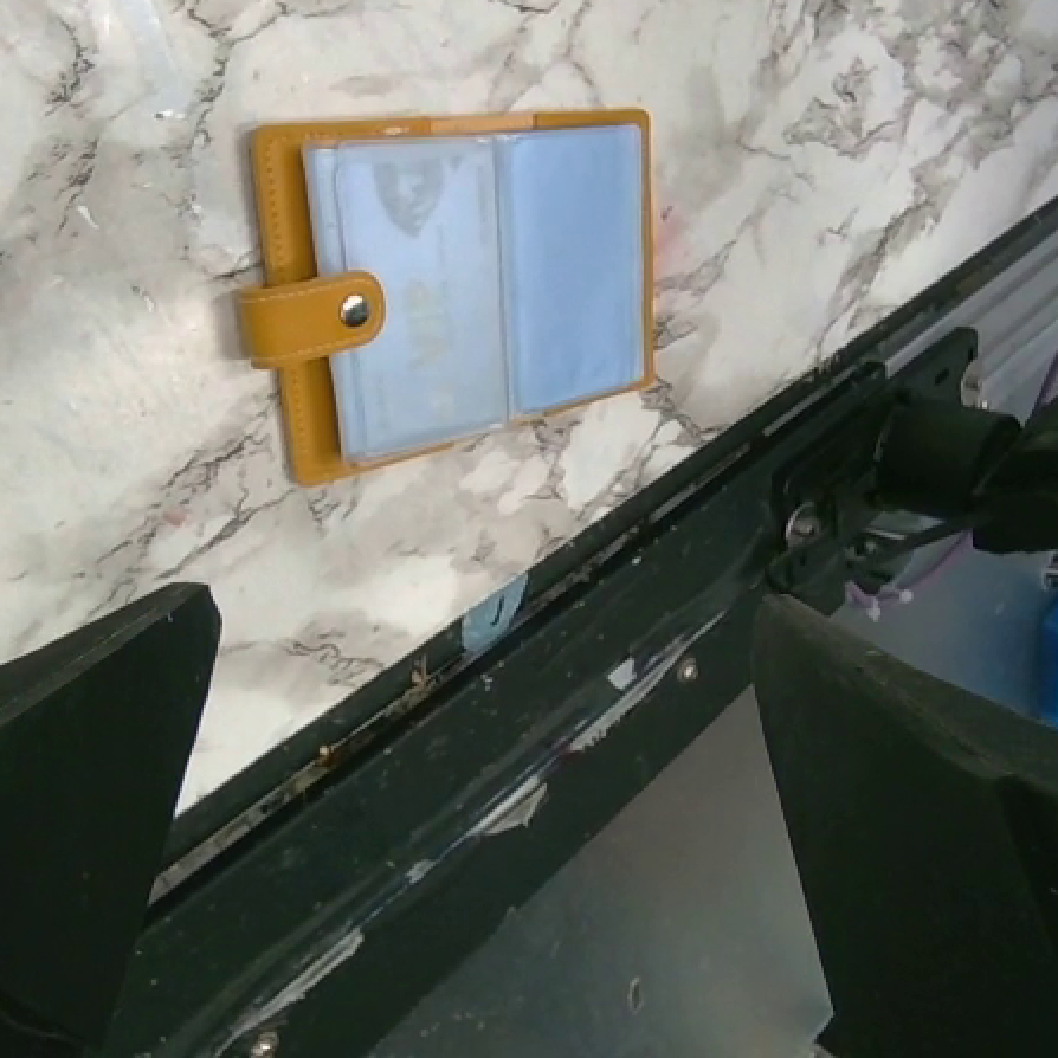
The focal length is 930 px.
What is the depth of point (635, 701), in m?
0.429
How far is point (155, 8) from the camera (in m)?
0.225
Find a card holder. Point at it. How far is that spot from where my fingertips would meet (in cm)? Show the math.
Where the fingertips would meet: pixel (473, 618), depth ~ 14.9 cm
Card holder: pixel (498, 230), depth ~ 29.8 cm
Ahead = object depth - fingertip depth = 29.8 - 14.9 = 14.9 cm
Right of the fingertips ~ 0.2 cm
Down from the fingertips ~ -10.6 cm
Total distance = sqrt(ahead**2 + right**2 + down**2) = sqrt(14.9**2 + 0.2**2 + (-10.6)**2) = 18.3 cm
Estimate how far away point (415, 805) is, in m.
0.360
